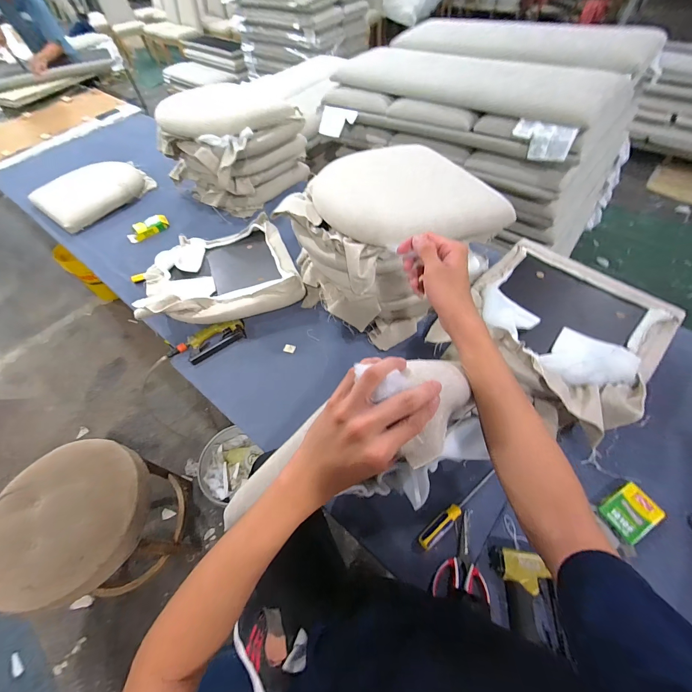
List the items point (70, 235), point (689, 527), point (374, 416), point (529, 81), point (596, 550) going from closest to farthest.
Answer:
1. point (374, 416)
2. point (596, 550)
3. point (689, 527)
4. point (529, 81)
5. point (70, 235)

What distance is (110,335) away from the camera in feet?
6.44

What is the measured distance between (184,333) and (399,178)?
0.84m

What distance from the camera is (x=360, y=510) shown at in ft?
2.31

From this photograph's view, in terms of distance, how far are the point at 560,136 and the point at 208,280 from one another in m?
1.30

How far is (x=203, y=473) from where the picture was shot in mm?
1187

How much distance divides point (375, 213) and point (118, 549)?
1.16 meters

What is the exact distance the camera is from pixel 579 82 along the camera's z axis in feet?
3.69

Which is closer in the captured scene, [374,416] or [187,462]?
[374,416]

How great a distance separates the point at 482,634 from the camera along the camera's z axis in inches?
14.06

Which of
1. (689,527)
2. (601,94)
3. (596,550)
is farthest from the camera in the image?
(601,94)

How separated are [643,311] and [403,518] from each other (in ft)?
2.66

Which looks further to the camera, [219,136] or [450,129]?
[450,129]

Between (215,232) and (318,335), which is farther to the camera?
(215,232)

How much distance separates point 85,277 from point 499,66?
2.52 meters

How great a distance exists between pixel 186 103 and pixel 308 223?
1.04 metres

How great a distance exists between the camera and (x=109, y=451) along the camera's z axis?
3.277 ft

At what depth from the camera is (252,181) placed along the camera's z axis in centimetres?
134.1

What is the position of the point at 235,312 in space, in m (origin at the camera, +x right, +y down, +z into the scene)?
(-0.344, -0.102, 0.948)

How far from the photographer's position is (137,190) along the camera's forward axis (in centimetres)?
150.8

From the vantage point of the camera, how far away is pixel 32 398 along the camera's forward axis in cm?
169.8

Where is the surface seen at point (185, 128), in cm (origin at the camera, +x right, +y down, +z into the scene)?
(-66.4, -89.8, 127.4)

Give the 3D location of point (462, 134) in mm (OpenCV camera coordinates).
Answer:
(492, -897, 1329)
